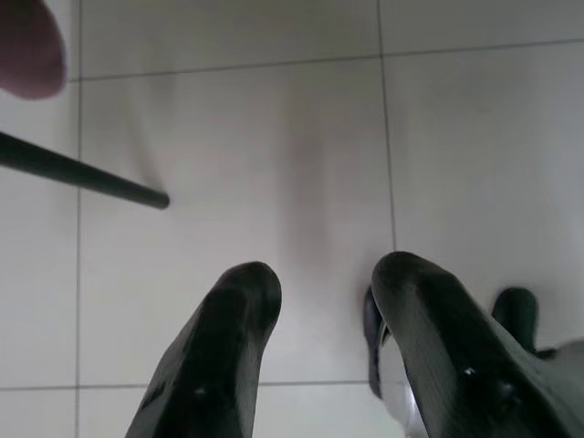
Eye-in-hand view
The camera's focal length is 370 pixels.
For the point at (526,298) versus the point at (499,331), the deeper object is the point at (526,298).
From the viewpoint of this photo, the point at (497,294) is 621mm away.
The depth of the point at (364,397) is 625mm.
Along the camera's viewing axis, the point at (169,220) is 671mm out.
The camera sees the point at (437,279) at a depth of 77mm.
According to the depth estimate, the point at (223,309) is 72mm from the camera.
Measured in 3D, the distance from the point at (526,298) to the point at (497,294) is 44mm.
